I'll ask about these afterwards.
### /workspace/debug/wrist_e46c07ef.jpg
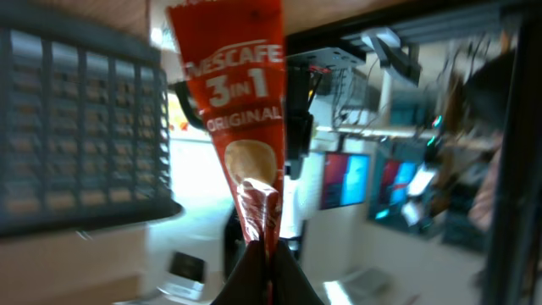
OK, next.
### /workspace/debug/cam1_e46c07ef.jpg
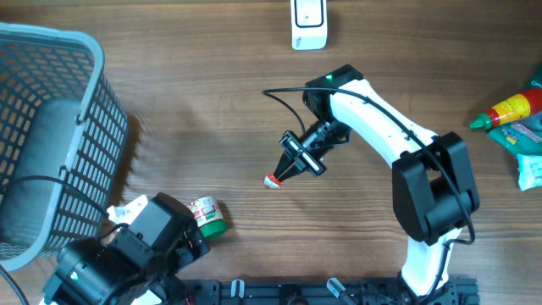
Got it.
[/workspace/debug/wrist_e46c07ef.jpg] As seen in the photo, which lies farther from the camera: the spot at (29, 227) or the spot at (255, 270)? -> The spot at (29, 227).
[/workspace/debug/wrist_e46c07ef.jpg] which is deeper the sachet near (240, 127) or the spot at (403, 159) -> The spot at (403, 159).
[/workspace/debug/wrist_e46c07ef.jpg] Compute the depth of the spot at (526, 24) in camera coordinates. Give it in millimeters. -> 194 millimetres.
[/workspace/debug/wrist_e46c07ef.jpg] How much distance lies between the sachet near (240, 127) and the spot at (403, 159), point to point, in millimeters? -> 2405 millimetres.
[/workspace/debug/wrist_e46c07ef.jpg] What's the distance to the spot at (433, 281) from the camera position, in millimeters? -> 2698 millimetres.
